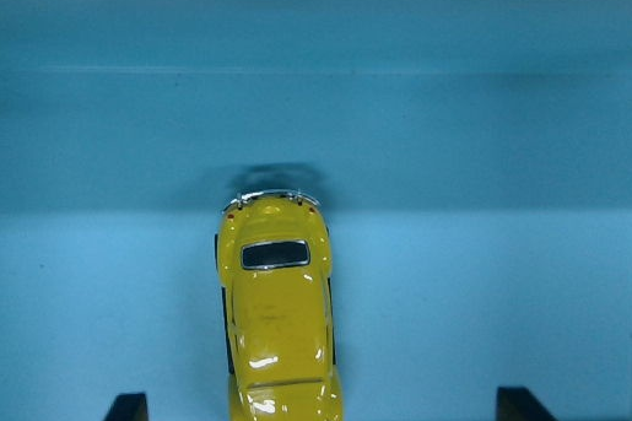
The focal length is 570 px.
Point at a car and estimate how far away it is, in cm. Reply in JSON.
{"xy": [275, 356], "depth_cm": 21.0}
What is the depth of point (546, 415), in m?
0.128
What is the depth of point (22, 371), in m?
0.241
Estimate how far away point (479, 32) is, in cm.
18.3
